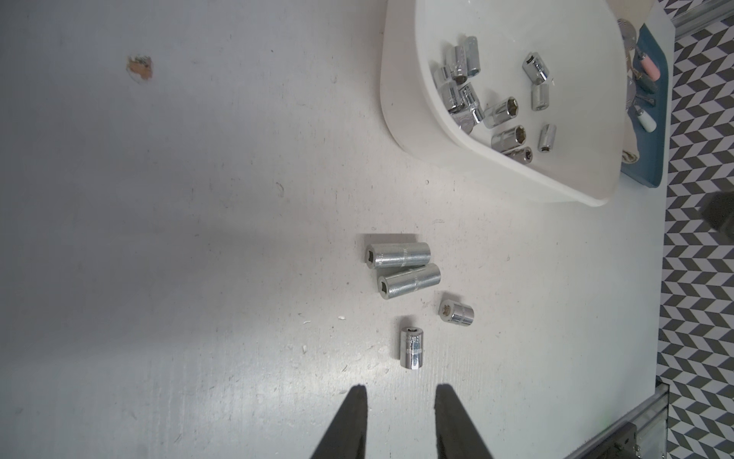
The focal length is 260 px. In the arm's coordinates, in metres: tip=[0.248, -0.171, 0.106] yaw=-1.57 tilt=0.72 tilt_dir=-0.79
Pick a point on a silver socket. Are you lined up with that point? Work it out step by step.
Silver socket: at (411, 254)
Where the gripper would land if it went straight down: (313, 325)
Offset right in the image ≈ 0.066 m
Offset up in the image ≈ 0.043 m
Image right, in the arm's axes = (cos(yaw), sin(yaw)) = (cos(-1.57), sin(-1.57)) = (0.001, -1.000)
Image up, in the arm's axes = (-sin(yaw), cos(yaw)) = (1.000, 0.001)
Move = offset right × image right + offset up × image up = 0.066 × (0.001, -1.000) + 0.043 × (1.000, 0.001) = (0.043, -0.066) m
Goal = tip + move = (0.248, -0.171) + (0.043, -0.066) = (0.291, -0.237) m
Distance to move = √(0.043² + (-0.066)²) = 0.079 m
Lined up (within 0.02 m)? 0.079 ≥ 0.02, so no
